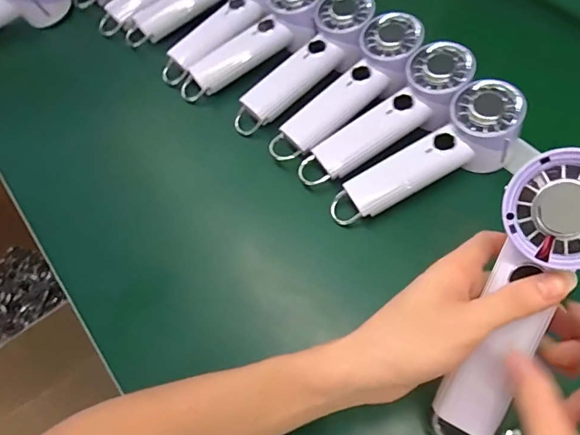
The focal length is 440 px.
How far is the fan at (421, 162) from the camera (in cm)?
40.3
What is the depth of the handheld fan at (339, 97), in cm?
45.4
